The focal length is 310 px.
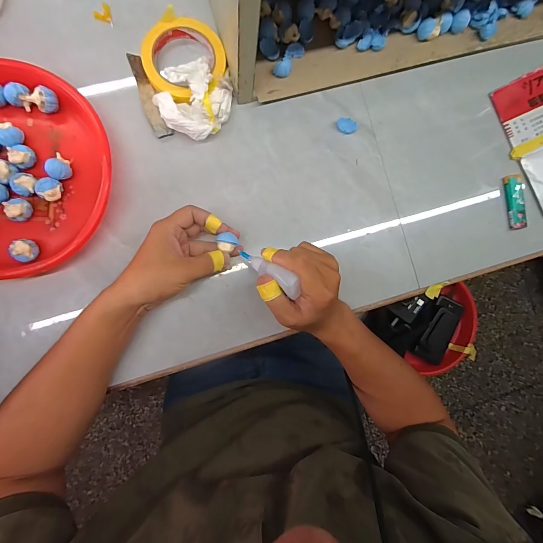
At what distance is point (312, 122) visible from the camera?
431 mm

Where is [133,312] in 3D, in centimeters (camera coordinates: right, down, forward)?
(-15.4, 4.6, 34.4)

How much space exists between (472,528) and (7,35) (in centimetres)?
71.3

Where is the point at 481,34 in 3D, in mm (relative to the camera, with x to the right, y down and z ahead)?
(299, -337, 439)

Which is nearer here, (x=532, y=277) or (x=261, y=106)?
(x=261, y=106)

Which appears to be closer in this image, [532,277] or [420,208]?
[420,208]

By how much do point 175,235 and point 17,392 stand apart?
0.236 m

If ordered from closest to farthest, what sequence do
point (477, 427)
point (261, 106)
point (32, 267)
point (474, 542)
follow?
point (474, 542), point (32, 267), point (261, 106), point (477, 427)

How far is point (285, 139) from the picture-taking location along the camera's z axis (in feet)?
1.405

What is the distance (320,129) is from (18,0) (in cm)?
41.5

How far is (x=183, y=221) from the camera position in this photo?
35.4 cm

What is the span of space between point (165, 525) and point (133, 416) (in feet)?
2.964

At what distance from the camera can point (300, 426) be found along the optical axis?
445 millimetres

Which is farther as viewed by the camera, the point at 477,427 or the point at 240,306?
the point at 477,427

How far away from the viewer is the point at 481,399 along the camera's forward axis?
120.0 cm

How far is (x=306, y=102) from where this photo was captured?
430 mm

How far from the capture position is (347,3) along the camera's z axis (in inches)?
16.28

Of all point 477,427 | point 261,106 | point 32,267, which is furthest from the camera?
point 477,427

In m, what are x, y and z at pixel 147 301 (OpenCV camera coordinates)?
(-0.135, 0.033, 0.336)

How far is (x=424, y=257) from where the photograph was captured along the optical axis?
0.441 metres

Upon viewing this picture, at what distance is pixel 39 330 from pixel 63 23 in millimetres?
395

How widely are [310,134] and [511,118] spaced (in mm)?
305

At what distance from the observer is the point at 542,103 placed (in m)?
0.460
